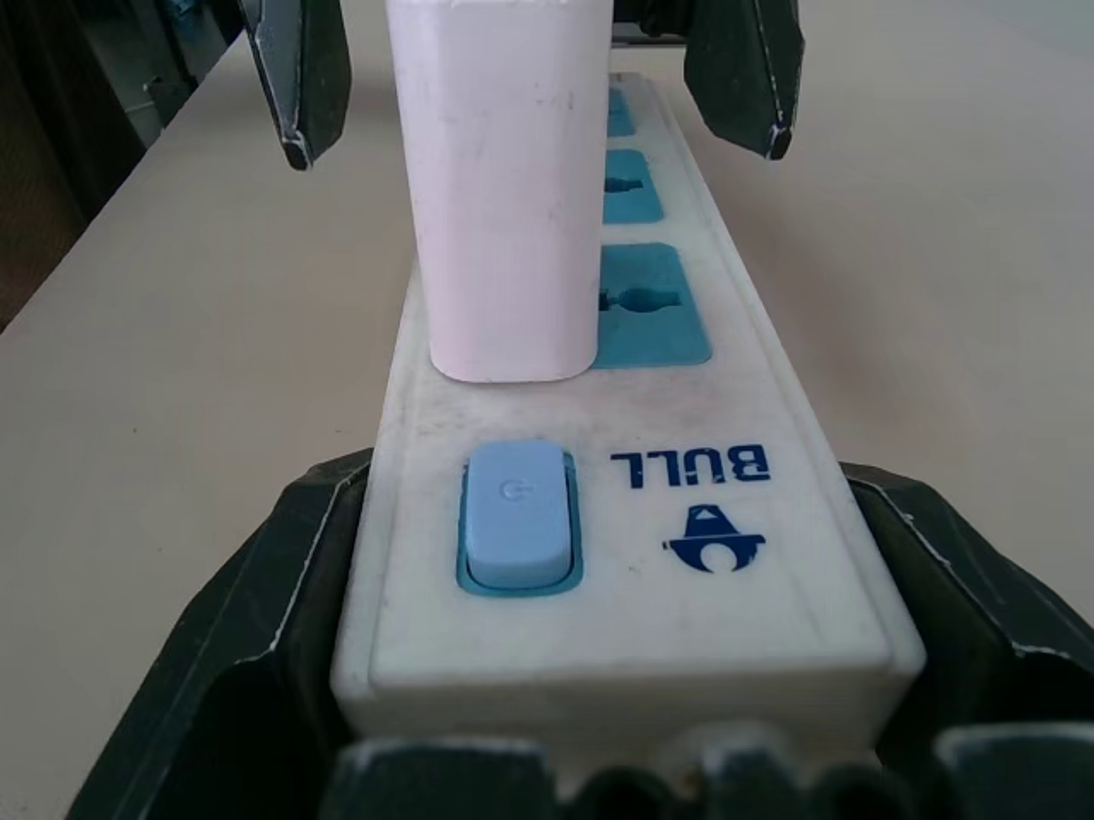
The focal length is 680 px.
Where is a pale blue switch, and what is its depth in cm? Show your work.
Position in the image: (518, 504)
Endpoints: (466, 518), (568, 511)
Apparent size = √((568 - 466)² + (518 - 511)²) = 102 px
Real size ≈ 1.1 cm
Distance from the camera = focal length × real size / apparent size = 680 × 1.1 / 102 = 7.3 cm
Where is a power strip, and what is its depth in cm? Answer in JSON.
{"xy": [681, 632], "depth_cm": 6.5}
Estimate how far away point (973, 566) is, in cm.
6.4
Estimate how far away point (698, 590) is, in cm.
6.8
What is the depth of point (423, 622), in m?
0.065
